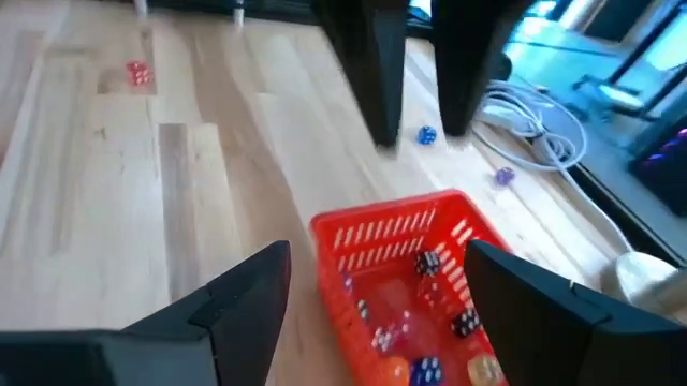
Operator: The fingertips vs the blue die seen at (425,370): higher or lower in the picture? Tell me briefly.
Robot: The fingertips are higher in the picture.
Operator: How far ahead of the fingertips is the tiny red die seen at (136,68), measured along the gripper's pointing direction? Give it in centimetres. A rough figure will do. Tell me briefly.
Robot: Estimated 24 cm.
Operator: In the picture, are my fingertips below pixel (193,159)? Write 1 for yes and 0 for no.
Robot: 1.
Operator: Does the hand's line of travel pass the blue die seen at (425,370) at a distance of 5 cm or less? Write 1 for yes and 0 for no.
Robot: 0
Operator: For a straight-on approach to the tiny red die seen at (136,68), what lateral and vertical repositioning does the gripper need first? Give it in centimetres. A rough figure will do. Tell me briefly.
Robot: It needs 21 cm left and 5 cm up.
